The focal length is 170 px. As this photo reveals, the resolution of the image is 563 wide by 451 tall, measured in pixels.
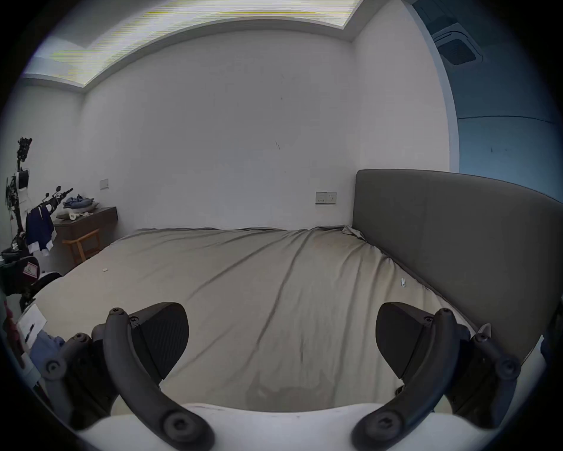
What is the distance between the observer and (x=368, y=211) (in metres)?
1.088

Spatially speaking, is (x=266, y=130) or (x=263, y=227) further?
(x=263, y=227)

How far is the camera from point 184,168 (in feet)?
3.768

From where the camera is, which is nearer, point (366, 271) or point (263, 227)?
point (366, 271)

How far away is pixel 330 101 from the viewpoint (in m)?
1.075

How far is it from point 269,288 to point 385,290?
46.4 cm

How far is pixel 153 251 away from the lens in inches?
33.30

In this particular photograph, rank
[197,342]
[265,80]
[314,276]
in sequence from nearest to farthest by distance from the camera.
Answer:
[197,342], [314,276], [265,80]

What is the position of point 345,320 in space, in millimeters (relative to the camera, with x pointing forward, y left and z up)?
(451, -201, -296)

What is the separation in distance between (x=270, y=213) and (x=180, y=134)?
988 mm

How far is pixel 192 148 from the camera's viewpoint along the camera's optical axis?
1.110 metres

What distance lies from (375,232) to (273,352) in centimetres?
95.2

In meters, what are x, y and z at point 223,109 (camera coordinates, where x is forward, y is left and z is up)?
(1.043, 0.440, 0.883)

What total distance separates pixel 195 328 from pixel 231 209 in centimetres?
99.1

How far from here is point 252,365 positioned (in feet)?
1.026

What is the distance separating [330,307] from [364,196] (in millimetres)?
904

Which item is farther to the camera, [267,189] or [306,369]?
[267,189]

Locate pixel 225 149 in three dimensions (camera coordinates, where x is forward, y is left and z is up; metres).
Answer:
(1.142, 0.420, 0.572)

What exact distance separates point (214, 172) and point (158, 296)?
96.4 centimetres

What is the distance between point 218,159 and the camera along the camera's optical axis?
1.160 meters

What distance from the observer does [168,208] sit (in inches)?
48.32

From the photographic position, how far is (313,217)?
135.7cm

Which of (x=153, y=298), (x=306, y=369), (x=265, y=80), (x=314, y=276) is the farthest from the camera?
(x=265, y=80)
